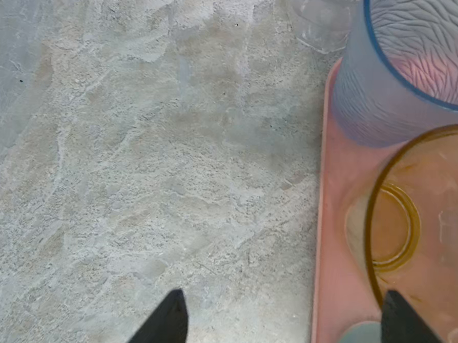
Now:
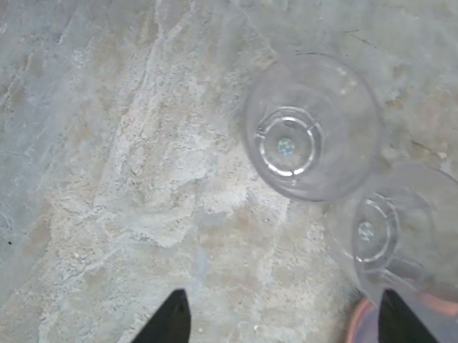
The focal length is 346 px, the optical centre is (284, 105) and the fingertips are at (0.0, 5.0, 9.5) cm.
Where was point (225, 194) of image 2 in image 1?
[195, 12]
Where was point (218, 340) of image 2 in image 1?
[210, 125]
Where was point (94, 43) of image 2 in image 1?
out of view
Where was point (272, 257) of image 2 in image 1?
[246, 53]
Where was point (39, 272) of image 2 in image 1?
[49, 98]
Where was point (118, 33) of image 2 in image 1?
out of view
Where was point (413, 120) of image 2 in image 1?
out of view
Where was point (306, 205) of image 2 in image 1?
[270, 6]
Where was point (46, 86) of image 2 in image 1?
out of view
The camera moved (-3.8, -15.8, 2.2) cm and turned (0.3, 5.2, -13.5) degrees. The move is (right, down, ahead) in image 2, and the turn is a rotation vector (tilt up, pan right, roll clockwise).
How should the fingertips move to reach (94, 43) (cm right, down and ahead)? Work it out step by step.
Match in image 1: out of view, so can't triangulate
Depth by eye ~ 27.6 cm
Right of the camera ~ -15.2 cm
Down from the camera ~ -4.6 cm
Offset = (right, down, depth) - fingertips = (-15.2, -4.6, 27.6) - (0.0, 5.0, 9.5) = (-15.2, -9.6, 18.1) cm
Is that point where the fingertips would close? no
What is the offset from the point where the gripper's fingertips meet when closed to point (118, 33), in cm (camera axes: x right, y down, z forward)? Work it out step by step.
Match in image 1: out of view, so can't triangulate
Depth by eye ~ 28.1 cm
Right of the camera ~ -13.5 cm
Down from the camera ~ -5.5 cm
Offset = (right, down, depth) - fingertips = (-13.5, -5.5, 28.1) - (0.0, 5.0, 9.5) = (-13.5, -10.5, 18.6) cm
Is that point where the fingertips would close? no
